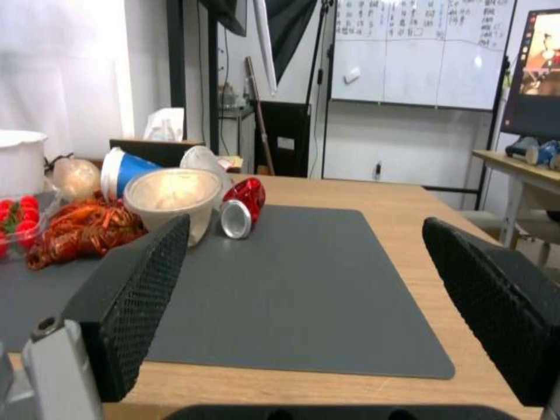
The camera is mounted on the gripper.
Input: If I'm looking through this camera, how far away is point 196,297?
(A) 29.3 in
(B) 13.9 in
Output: B
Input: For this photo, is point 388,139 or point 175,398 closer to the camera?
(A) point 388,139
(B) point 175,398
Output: B
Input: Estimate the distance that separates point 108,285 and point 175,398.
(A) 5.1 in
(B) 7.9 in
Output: B
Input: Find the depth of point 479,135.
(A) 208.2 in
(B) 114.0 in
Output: B
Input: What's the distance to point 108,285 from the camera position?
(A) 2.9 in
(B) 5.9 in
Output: A
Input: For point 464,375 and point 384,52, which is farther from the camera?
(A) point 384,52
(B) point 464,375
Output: A
